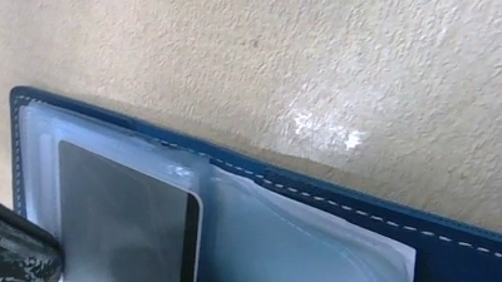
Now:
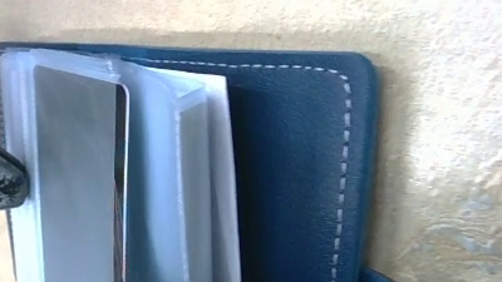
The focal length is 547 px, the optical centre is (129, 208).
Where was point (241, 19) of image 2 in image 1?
[409, 144]
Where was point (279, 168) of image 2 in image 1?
out of view
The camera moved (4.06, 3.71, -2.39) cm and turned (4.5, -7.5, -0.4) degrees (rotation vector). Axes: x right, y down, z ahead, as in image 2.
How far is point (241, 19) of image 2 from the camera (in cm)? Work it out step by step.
Same point in image 1: (409, 144)
Lens distortion: small
Corrected for the turn = (409, 144) rotated by (-4.5, 7.5, 0.4) degrees = (505, 186)
Parallax in x = 505 - 241 = 264 px
Pixels from centre = 505 - 129 = 376 px
Depth = (focal length * move right - pixels from centre * move ahead) / parallax = (547 * 4.06 - 376 * (-2.39)) / 264 = (2220.82 - (-898.64)) / 264 = 3119.46 / 264 = 11.8 cm
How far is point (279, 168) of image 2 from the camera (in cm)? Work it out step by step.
Same point in image 1: out of view, so can't triangulate
Depth by eye: about 11.3 cm
